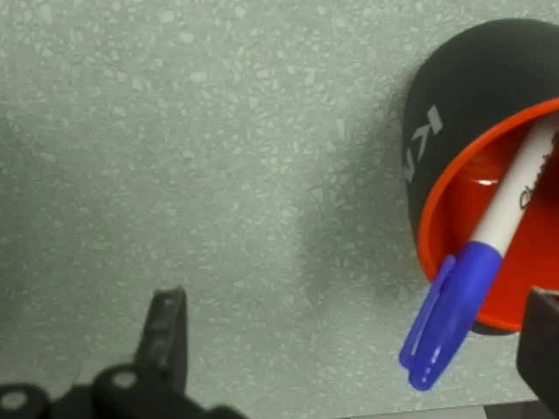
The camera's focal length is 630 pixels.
**Does pixel (495, 263) appear deeper in the image than pixel (184, 72)? Return a boolean.**
False

**How far is the marker @ (477, 263) from pixel (184, 72)? Roughly is fine. Say it as you would aloud.**
Fourteen centimetres.

**Say the depth of the marker @ (477, 263). Roughly is fine. Say it as you would aloud.**
Twenty-one centimetres.

**Work out how far pixel (325, 382) is from the camera's viewpoint. Roughly is fine. Say it as you would aloud.**
Thirty-eight centimetres.

